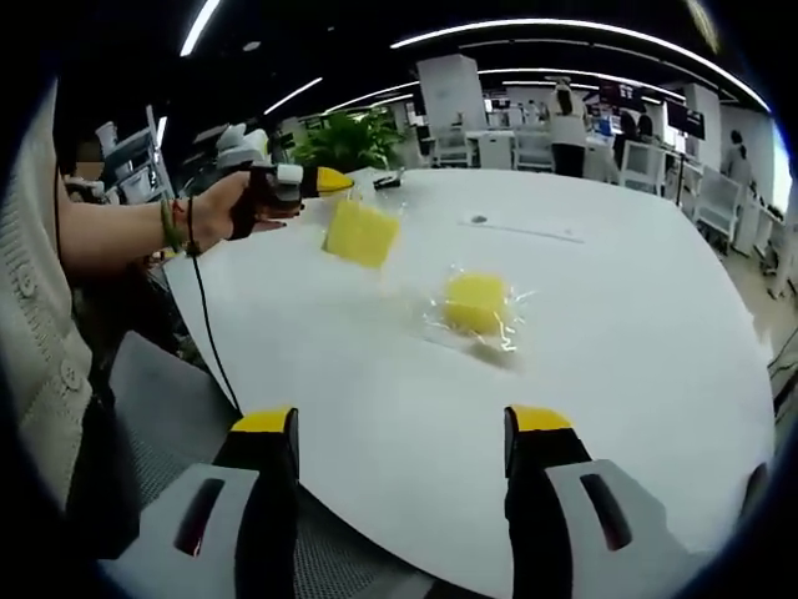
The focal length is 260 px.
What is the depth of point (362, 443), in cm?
23.2
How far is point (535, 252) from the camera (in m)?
0.442
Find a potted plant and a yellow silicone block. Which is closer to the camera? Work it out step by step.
Potted plant: at (350, 144), depth ≈ 70.9 cm
Yellow silicone block: at (362, 233), depth ≈ 32.1 cm
Compare the depths: 32.1 < 70.9
Closer to the camera: yellow silicone block
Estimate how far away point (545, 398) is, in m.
0.226
